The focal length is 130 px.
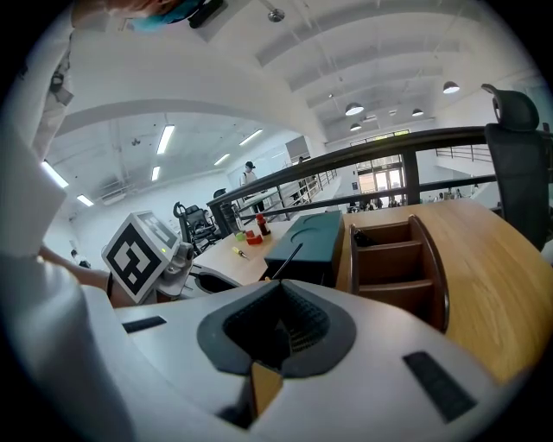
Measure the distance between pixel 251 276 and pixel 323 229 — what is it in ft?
0.799

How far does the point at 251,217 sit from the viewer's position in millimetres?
1027

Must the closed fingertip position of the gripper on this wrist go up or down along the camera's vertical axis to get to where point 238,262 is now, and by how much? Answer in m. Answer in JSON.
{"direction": "down", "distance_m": 0.114}

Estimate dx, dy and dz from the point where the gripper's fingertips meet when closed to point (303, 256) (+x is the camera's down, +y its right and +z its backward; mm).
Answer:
(25, 55, -141)

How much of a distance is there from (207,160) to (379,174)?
8.065 meters

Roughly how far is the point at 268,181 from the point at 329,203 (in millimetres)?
381

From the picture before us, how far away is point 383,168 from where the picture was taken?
4758 mm

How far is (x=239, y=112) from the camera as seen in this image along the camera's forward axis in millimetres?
1680

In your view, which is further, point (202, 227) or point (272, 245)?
point (202, 227)

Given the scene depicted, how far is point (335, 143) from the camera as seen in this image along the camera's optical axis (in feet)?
18.410

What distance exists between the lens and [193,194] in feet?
18.032

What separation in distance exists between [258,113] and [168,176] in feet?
16.572

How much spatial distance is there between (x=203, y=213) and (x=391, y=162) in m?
7.421

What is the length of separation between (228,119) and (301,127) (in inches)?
95.39

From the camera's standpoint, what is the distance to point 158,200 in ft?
14.488

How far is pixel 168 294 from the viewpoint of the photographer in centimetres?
9.3

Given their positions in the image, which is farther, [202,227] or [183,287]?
[202,227]

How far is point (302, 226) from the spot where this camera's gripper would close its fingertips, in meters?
0.289

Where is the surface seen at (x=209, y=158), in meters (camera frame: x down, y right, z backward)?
(-2.810, -3.346, -5.484)

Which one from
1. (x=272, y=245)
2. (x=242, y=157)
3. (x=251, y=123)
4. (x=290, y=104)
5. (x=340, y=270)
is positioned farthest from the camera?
(x=242, y=157)

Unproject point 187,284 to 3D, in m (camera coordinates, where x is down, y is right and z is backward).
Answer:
(0.080, -0.108, -0.125)

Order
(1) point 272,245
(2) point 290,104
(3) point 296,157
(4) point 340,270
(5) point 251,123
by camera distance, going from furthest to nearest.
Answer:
(3) point 296,157 > (5) point 251,123 > (2) point 290,104 > (1) point 272,245 > (4) point 340,270

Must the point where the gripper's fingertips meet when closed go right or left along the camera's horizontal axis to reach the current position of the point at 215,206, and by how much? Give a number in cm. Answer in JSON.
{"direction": "left", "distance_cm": 63.7}

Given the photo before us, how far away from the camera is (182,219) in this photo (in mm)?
1164

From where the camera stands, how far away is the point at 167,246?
0.359 feet

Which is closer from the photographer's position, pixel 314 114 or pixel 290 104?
pixel 290 104

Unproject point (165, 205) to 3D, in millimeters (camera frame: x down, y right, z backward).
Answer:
(-531, -5026, -4650)
